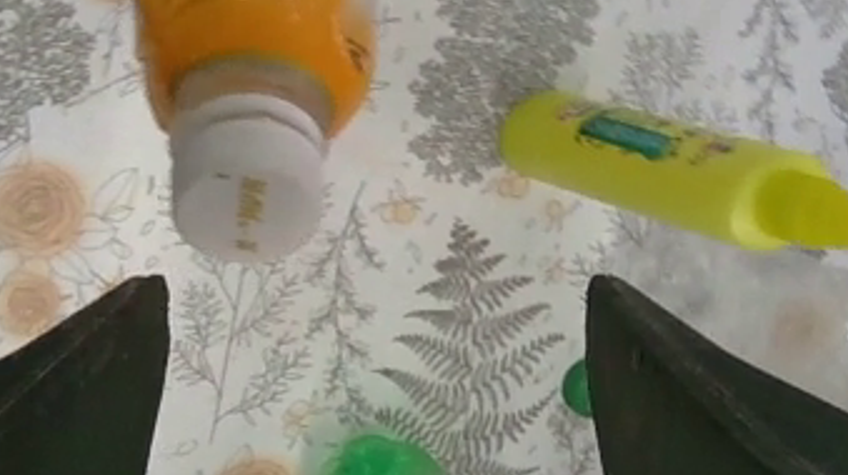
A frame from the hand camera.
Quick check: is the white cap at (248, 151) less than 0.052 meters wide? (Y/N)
Y.
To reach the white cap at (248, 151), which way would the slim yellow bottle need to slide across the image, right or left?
left
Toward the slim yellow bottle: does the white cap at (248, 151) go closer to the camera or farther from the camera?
farther
